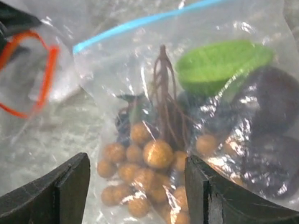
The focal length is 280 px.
Measured in 3D, the distance from pixel <295, 12> to the tan grapes at pixel <149, 171> is 23.8 centimetres.
In terms of distance to the camera, between the tan grapes at pixel <149, 171> and pixel <201, 195> the larger belongs to the tan grapes at pixel <149, 171>.
Between pixel <89, 122> and pixel <295, 12>, the nearer to the camera turns out to be pixel <295, 12>.
